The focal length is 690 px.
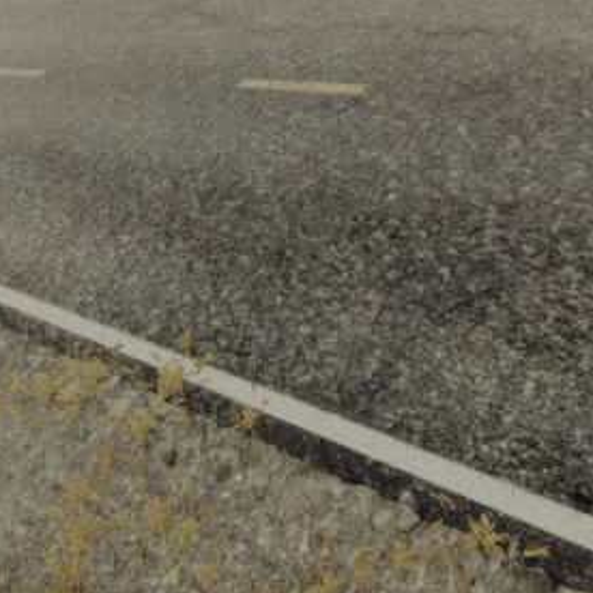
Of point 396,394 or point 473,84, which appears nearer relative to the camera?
point 396,394

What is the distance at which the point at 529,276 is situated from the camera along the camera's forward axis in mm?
5269

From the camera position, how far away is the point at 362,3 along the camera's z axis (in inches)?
345

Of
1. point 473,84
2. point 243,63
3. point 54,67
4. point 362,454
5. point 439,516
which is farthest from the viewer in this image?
point 54,67

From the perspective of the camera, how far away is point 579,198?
554cm

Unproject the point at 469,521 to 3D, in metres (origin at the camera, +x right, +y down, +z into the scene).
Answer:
(1.01, 1.26, 4.53)

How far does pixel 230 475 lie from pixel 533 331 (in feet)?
7.72

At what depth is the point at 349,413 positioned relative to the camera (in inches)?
201

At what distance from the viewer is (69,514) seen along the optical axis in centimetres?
549

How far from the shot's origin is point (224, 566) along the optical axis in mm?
4902

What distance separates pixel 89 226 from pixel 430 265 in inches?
150

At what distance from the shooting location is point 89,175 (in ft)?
26.3

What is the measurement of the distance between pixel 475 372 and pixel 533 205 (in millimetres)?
1569

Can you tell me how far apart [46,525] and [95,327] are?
169cm

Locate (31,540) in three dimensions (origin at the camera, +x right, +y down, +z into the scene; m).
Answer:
(-1.98, 1.73, 5.45)

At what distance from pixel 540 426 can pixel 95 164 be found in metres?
5.79

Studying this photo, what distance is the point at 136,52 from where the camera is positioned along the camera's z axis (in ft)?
32.3

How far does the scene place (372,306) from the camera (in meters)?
5.56

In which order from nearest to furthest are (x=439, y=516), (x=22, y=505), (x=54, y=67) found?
(x=439, y=516), (x=22, y=505), (x=54, y=67)

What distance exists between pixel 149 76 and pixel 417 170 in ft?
15.4

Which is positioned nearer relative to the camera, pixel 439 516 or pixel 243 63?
pixel 439 516

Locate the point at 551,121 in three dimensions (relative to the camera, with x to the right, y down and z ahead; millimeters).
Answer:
(2285, -1608, 6165)

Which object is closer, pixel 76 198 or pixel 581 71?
pixel 581 71
